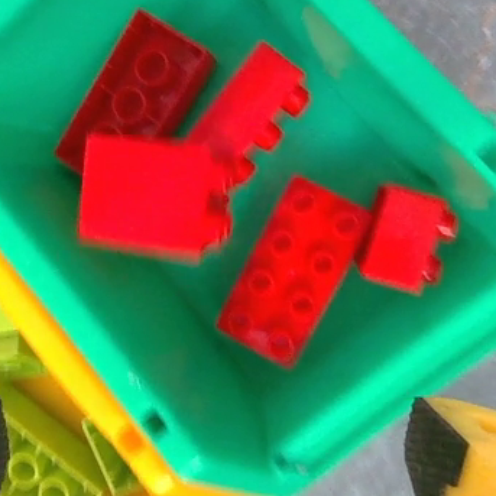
from the camera's view, the lime green lego seen at (51, 490) is, relative to the red lego seen at (155, 74), on the left.
In image terms, the vertical direction the red lego seen at (155, 74) must move to reach the lime green lego seen at (51, 490) is down.
